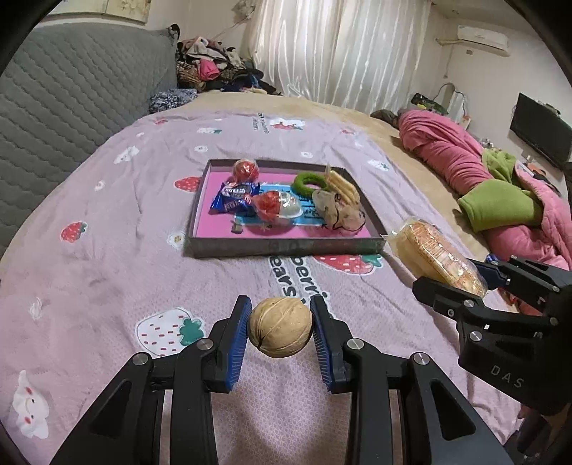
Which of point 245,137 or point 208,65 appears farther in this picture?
point 208,65

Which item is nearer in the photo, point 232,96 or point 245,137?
point 245,137

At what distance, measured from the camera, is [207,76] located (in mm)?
1216

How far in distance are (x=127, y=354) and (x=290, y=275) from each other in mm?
229

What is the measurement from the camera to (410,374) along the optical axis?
0.061 m

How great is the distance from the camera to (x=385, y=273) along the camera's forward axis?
0.316 m

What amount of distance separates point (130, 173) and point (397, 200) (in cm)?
63.1

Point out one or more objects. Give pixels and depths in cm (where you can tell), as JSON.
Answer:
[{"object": "tan walnut", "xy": [280, 327], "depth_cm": 9.8}, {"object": "shallow tray", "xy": [286, 246], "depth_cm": 30.7}, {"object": "pink strawberry-print sheet", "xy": [124, 250], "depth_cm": 26.2}, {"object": "grey padded headboard", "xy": [70, 99]}]

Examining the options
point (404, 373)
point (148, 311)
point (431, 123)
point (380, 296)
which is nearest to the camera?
point (404, 373)

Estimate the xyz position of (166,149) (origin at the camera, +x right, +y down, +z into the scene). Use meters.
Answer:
(-0.306, -0.251, 0.487)

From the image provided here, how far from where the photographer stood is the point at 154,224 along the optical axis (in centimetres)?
31.2

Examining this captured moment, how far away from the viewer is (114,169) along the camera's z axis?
39.8cm

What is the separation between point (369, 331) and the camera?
234mm

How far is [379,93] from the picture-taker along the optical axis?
2235 millimetres

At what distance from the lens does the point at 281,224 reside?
0.336m

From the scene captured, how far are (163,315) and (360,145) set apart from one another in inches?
30.33

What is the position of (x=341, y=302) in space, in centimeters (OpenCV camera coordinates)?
(7.5, 7.3, 26.6)
